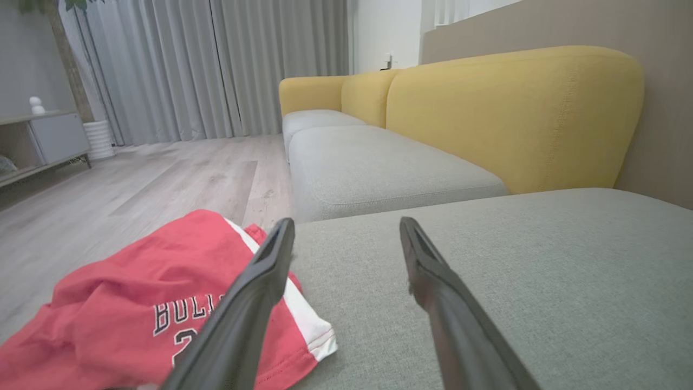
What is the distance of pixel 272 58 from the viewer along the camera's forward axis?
3.247 metres

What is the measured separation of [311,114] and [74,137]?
1.975 meters

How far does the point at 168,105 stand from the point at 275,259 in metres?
3.975

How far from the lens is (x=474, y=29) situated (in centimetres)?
126.8

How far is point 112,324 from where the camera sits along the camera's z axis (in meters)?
0.176

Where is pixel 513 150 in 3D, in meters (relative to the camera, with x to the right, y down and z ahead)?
(0.476, -0.161, 0.750)

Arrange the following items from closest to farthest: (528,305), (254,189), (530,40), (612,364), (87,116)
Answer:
(612,364), (528,305), (530,40), (254,189), (87,116)

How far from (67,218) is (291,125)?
4.594 feet

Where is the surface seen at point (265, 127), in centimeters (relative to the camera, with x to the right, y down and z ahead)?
(-110.6, -107.0, 355.0)

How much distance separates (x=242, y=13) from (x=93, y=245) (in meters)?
3.055

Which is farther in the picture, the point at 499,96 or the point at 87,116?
the point at 87,116

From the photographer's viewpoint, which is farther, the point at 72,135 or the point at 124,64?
the point at 124,64

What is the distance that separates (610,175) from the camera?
0.717m

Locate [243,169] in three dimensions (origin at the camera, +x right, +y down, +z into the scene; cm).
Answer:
(-82.1, -29.3, 208.5)

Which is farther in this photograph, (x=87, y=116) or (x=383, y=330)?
(x=87, y=116)

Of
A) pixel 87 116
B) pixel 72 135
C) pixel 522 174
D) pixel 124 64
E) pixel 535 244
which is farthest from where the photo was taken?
pixel 124 64

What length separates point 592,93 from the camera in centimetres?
60.4

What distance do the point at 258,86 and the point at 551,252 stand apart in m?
3.671

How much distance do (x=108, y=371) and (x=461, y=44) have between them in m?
1.732

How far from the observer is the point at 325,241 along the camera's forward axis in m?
0.388

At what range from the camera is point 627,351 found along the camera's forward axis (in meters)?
0.209

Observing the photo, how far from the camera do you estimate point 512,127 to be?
2.454 ft

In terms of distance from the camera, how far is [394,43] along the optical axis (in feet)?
6.883
